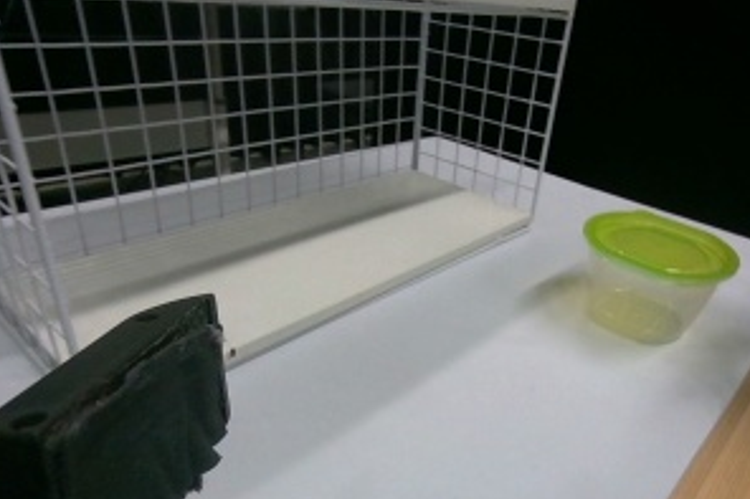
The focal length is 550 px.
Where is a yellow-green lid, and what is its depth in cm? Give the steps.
Position in the image: (660, 267)
Opposite edges: (590, 219), (733, 273)
Size in the image = sqrt((733 - 590)^2 + (273 - 219)^2) = 153 px
True size ≈ 10.0 cm
Distance from the camera = focal length * true size / size in the image = 550 * 10.0 / 153 = 35.9 cm
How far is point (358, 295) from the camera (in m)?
0.371
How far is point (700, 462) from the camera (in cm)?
30.2
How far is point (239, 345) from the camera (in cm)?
30.9
